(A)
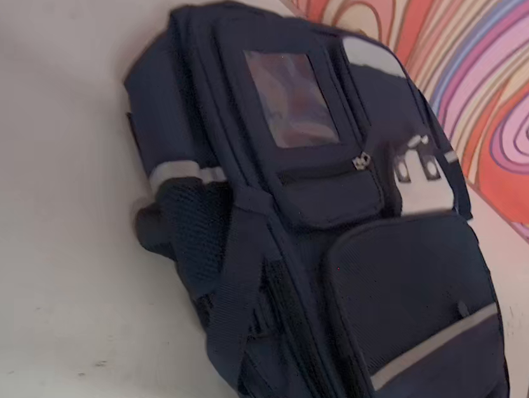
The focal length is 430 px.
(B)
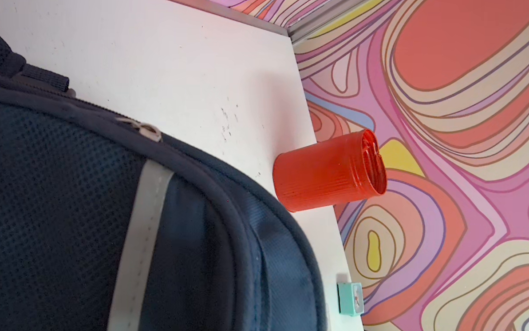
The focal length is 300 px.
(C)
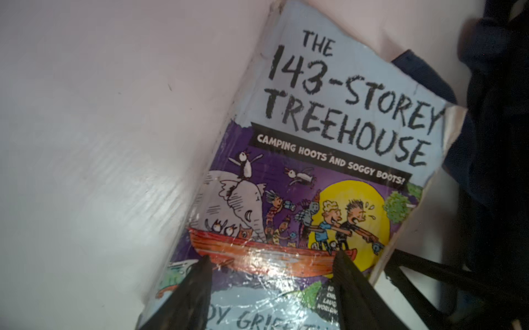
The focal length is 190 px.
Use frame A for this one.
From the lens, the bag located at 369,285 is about 30.4 cm away.
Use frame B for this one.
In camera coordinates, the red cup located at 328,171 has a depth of 48.5 cm.
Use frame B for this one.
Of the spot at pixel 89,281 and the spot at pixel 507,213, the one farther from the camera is the spot at pixel 507,213.
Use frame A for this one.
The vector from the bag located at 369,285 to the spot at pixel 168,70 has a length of 19.9 cm.
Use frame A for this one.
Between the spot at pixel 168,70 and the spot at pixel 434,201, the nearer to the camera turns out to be the spot at pixel 168,70.
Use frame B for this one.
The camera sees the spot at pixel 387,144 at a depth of 70.6 cm.
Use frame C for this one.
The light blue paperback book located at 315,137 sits 10.7 cm from the camera.
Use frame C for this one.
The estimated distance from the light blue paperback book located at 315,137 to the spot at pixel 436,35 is 13.6 cm.
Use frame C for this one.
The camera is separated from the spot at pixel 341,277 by 8.4 cm.
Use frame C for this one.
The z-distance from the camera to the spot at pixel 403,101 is 11.2 cm.
